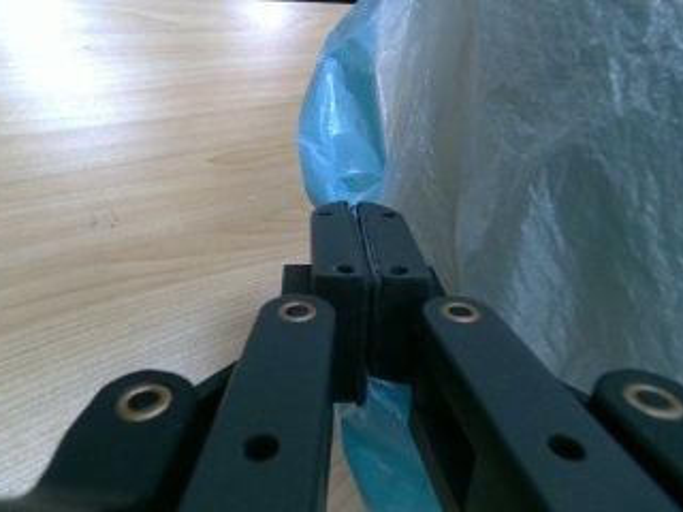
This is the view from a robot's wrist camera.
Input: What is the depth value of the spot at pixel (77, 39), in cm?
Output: 32.2 cm
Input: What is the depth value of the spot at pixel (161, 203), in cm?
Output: 25.6 cm
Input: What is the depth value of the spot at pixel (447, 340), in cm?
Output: 7.2 cm
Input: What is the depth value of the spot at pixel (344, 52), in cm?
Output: 15.9 cm
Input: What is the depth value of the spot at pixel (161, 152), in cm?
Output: 28.0 cm
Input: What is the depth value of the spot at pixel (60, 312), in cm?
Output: 19.7 cm
